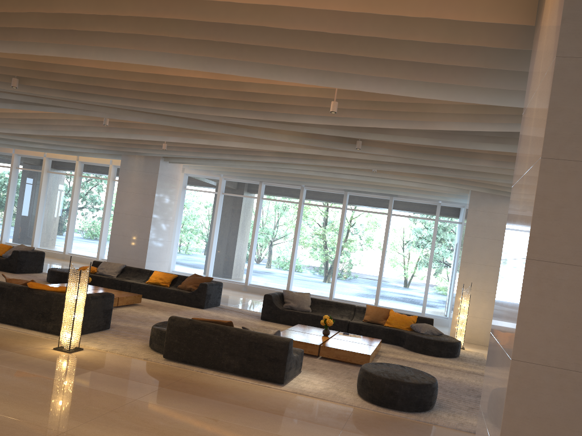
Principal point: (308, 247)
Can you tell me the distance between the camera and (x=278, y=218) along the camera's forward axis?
16.0 meters

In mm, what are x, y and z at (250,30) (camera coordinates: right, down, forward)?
(-580, -2161, 5033)

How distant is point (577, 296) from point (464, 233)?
9.58 m

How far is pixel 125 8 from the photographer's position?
4982mm

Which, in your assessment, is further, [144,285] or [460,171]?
[144,285]

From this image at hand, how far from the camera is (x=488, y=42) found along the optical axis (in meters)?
4.50

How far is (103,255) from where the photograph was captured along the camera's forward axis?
689 inches

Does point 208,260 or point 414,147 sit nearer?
point 414,147

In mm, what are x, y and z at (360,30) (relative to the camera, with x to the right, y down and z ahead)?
(482, -2003, 4654)

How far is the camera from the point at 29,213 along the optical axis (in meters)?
18.3

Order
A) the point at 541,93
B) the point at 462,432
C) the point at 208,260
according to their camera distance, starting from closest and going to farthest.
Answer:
the point at 541,93 < the point at 462,432 < the point at 208,260

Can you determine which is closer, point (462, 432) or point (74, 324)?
point (462, 432)

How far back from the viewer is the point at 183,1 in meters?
4.87

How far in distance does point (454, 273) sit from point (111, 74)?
10.7 m

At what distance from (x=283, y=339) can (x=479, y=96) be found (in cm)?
355

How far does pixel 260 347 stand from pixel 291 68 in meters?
3.28

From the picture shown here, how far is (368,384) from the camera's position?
595 centimetres

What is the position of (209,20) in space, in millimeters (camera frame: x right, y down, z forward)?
(-949, -2171, 4829)

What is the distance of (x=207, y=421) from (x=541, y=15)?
451cm

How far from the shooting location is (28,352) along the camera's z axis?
19.8 feet

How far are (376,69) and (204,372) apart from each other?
13.4 ft

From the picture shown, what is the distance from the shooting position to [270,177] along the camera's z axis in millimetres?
15320

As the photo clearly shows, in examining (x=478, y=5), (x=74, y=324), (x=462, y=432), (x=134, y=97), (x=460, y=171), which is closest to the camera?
(x=478, y=5)
